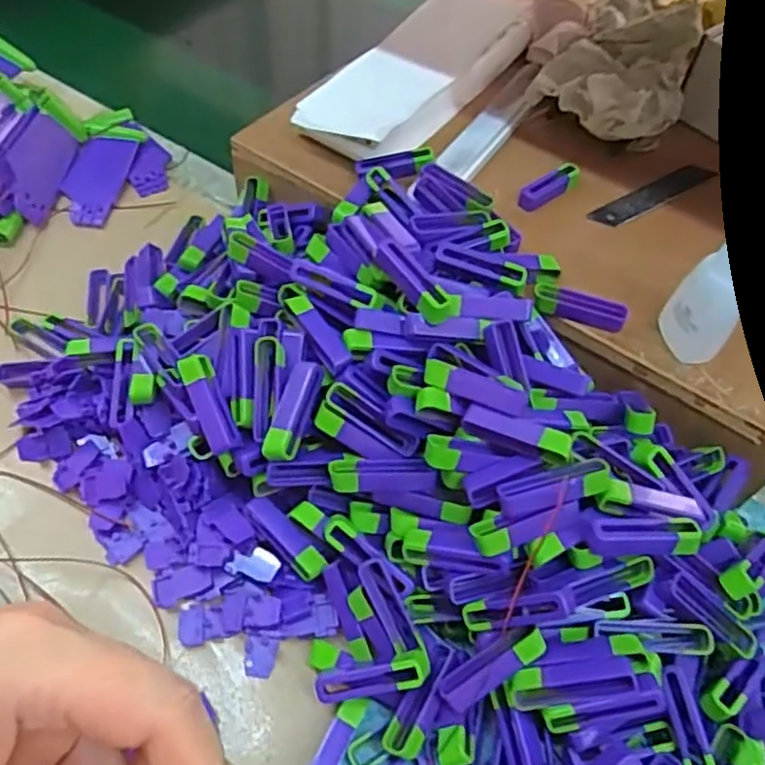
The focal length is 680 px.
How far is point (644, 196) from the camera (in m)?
0.407
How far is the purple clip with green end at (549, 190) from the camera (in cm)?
39.6
